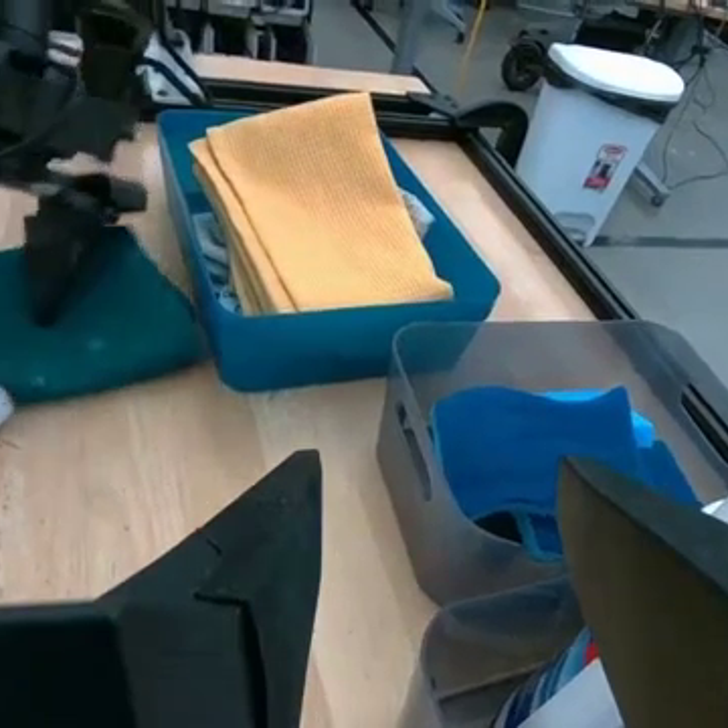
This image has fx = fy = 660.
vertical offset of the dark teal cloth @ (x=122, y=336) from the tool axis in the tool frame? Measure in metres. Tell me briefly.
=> Move 0.07 m down.
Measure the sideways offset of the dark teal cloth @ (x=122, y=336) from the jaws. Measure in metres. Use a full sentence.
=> The horizontal offset in the image from the tool tip to the dark teal cloth @ (x=122, y=336) is 0.17 m to the left.
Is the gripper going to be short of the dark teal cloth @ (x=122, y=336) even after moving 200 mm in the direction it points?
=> yes
